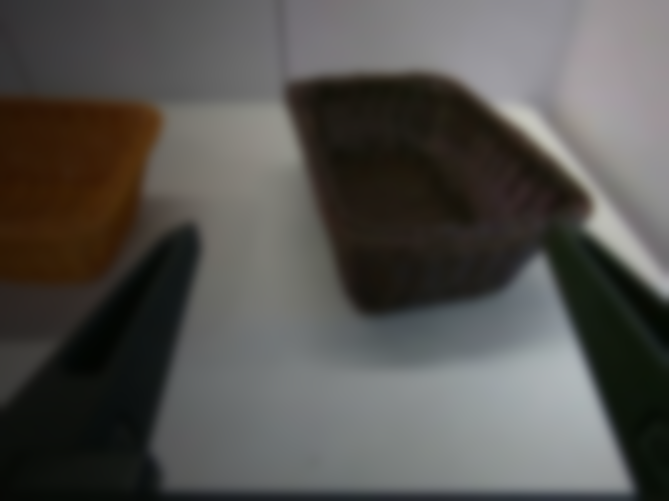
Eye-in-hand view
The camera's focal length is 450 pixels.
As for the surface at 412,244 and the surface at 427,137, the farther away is the surface at 427,137.
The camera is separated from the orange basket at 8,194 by 45.2 centimeters.
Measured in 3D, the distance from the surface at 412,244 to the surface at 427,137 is 26.8 centimeters.
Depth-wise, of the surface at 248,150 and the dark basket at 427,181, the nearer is the dark basket at 427,181.
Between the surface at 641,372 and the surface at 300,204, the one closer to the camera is the surface at 641,372.
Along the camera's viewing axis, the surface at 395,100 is 50.0 centimeters out.
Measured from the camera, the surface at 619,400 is 8.7 centimeters away.
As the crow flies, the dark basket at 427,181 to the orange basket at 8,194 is 43.4 centimeters.
